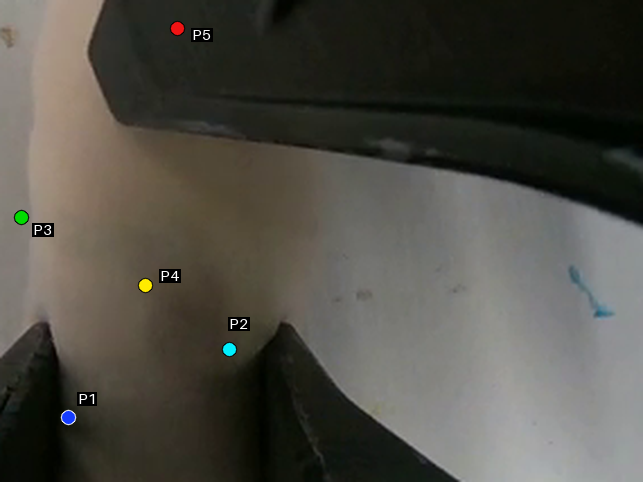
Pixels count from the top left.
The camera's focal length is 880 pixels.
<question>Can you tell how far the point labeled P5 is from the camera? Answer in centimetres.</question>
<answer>9.4 centimetres</answer>
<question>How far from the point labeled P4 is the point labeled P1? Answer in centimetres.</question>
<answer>2.6 centimetres</answer>
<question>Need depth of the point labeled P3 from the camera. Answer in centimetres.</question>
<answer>14.8 centimetres</answer>
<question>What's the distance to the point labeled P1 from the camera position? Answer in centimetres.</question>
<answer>12.7 centimetres</answer>
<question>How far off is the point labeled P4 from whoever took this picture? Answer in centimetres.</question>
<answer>11.7 centimetres</answer>
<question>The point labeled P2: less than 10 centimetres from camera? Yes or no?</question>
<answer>no</answer>
